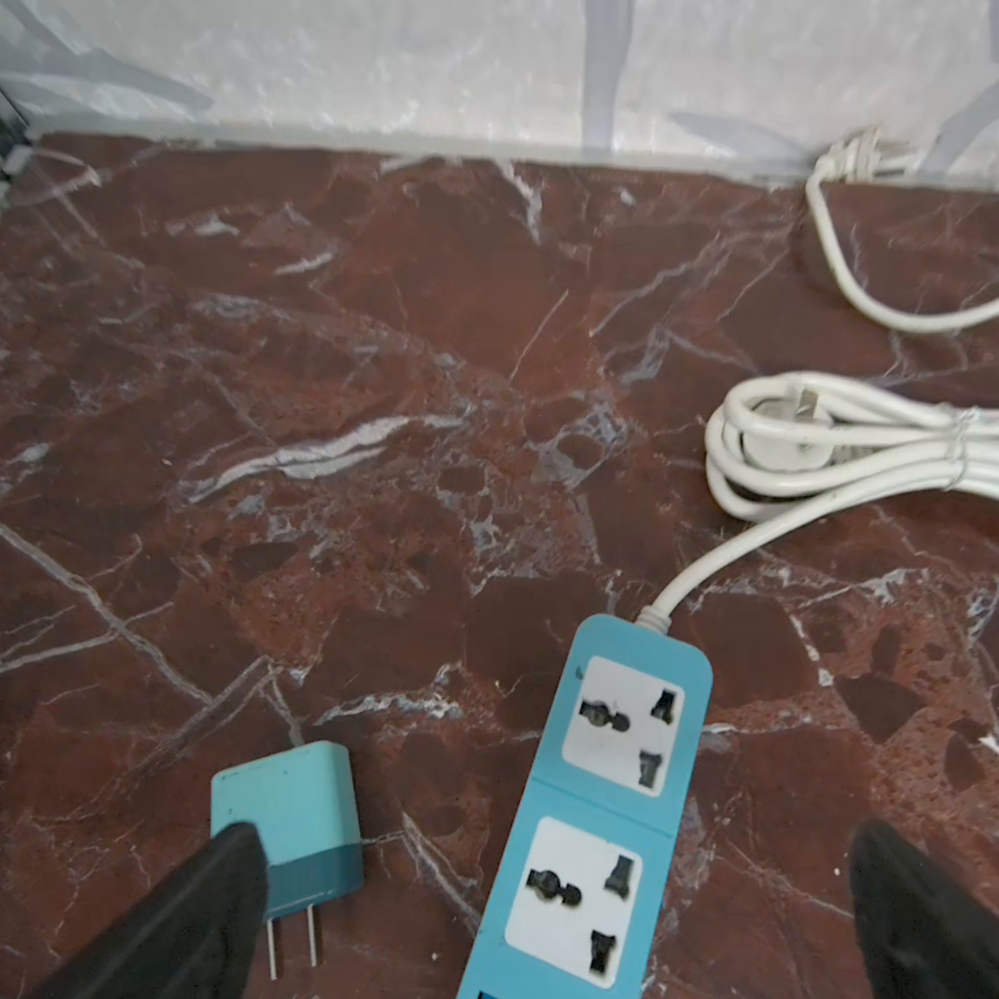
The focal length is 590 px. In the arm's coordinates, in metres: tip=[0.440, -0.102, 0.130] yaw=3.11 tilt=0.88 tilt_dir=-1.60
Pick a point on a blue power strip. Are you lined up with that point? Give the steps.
Blue power strip: pixel (557, 967)
Going straight down, the gripper lands at: (555, 832)
Offset right in the picture ≈ 0.001 m
Offset up in the picture ≈ -0.033 m
Picture right, in the arm's axes = (cos(yaw), sin(yaw)) = (cos(3.11), sin(3.11)) = (-1.000, 0.032)
Picture up, in the arm's axes = (-sin(yaw), cos(yaw)) = (-0.032, -1.000)
Move = offset right × picture right + offset up × picture up = 0.001 × (-1.000, 0.032) + (-0.033) × (-0.032, -1.000) = (0.000, 0.033) m
Goal = tip + move = (0.440, -0.102) + (0.000, 0.033) = (0.440, -0.069) m
Distance to move = √(0.000² + 0.033²) = 0.033 m
Lined up (within 0.02 m)? 0.033 ≥ 0.02, so no
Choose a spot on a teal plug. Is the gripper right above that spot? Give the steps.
Teal plug: pixel (283, 792)
Going straight down, the gripper lands at: (555, 832)
Offset right in the picture ≈ -0.087 m
Offset up in the picture ≈ 0.011 m
Picture right, in the arm's axes = (cos(yaw), sin(yaw)) = (cos(3.11), sin(3.11)) = (-1.000, 0.032)
Picture up, in the arm's axes = (-sin(yaw), cos(yaw)) = (-0.032, -1.000)
Move = offset right × picture right + offset up × picture up = -0.087 × (-1.000, 0.032) + 0.011 × (-0.032, -1.000) = (0.087, -0.014) m
Goal = tip + move = (0.440, -0.102) + (0.087, -0.014) = (0.527, -0.116) m
Distance to move = √(0.087² + (-0.014)²) = 0.088 m
Lined up (within 0.02 m)? 0.088 ≥ 0.02, so no
